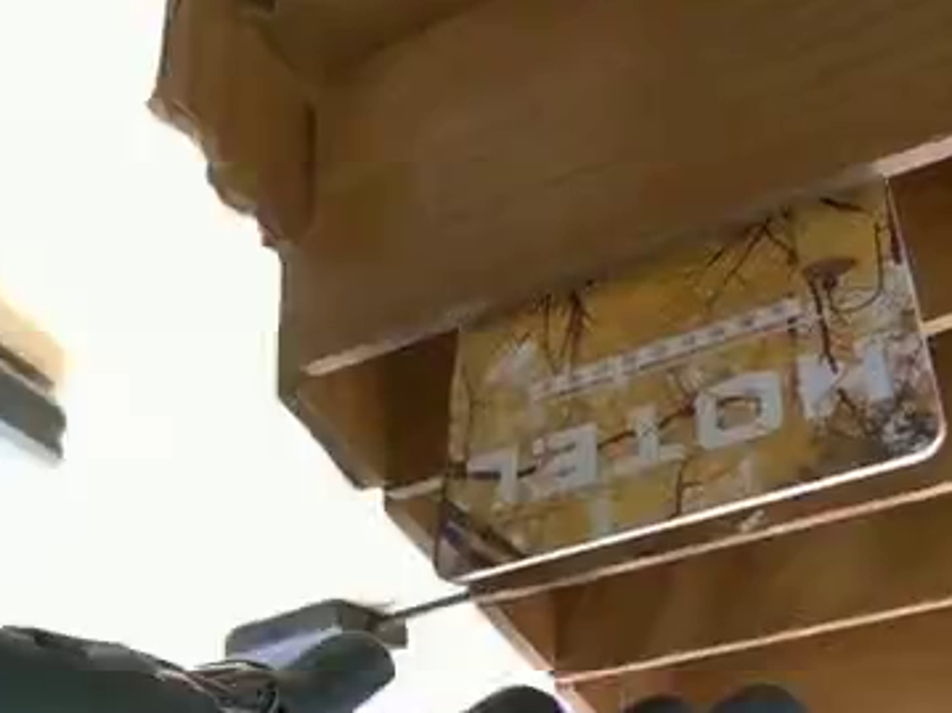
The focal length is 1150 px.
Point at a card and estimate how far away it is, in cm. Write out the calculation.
Location: (696, 380)
Opposite edges: (447, 445), (915, 315)
Span in the image = √((915 - 447)² + (445 - 315)²) = 486 px
True span ≈ 5.3 cm
Distance from the camera = focal length · true span / span in the image = 1150 · 5.3 / 486 = 12.5 cm
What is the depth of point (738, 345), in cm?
12.1
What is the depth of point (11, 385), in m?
0.297
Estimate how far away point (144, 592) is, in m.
0.481
